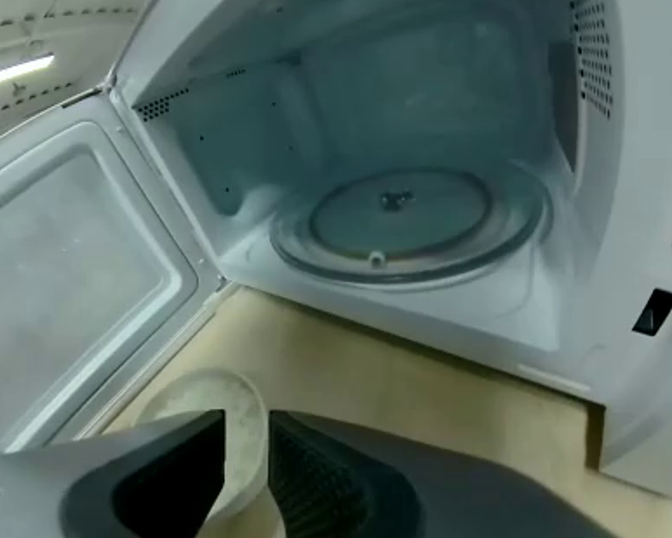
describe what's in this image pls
A gripper's dark fingertips are near a pale round dish in front of an open white microwave with an empty turntable inside.
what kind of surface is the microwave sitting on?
It's on a plain beige or light tan surface.
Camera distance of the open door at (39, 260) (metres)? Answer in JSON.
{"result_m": 0.123}
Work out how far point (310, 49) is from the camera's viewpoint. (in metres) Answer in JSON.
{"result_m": 0.301}
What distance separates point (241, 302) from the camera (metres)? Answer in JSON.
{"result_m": 0.279}
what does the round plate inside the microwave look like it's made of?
Clear glass
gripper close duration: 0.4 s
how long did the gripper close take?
The gripper close took 0.4 s.
